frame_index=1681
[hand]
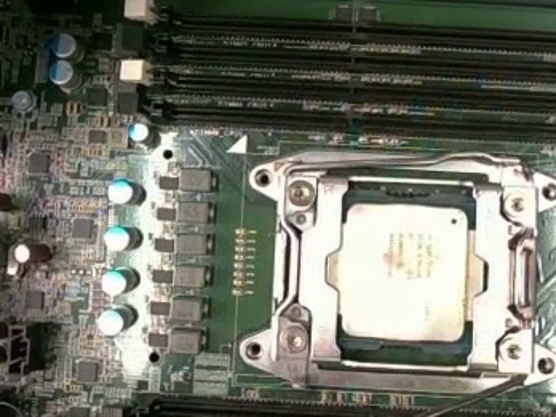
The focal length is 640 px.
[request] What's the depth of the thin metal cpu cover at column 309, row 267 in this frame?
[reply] 20.1 centimeters or so.
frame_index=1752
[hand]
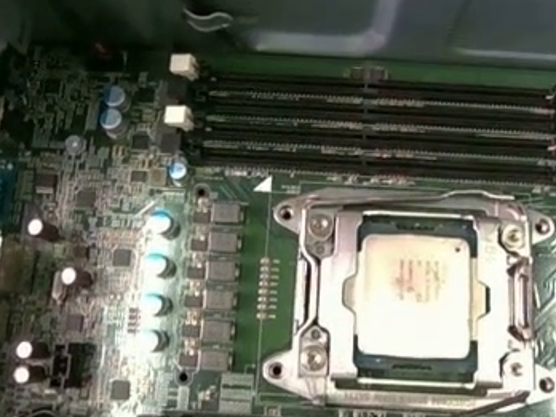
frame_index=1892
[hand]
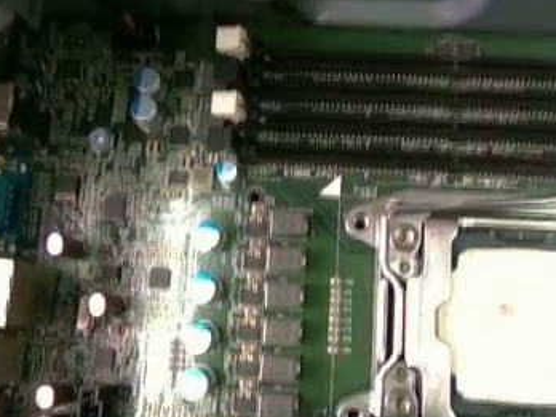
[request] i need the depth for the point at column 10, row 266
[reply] It's roughly 16.6 centimeters from the lens.
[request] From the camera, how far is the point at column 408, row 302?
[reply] 18.0 centimeters.
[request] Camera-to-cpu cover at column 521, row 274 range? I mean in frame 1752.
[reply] 21.9 centimeters from the camera.
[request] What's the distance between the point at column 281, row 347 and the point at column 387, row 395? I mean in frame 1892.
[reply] Somewhere around 3.2 centimeters.
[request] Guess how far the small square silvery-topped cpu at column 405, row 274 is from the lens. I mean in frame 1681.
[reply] That's 19.7 centimeters.
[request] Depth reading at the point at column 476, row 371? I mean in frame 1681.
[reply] Roughly 19.7 centimeters from the viewpoint.
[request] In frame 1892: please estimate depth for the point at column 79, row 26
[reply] Its depth is about 20.7 centimeters.
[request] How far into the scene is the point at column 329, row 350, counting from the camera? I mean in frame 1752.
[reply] The depth is 21.7 centimeters.
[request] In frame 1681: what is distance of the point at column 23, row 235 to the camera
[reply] The camera is 21.3 centimeters from the point at column 23, row 235.
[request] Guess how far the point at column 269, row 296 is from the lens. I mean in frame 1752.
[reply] The camera is 22.8 centimeters from the point at column 269, row 296.
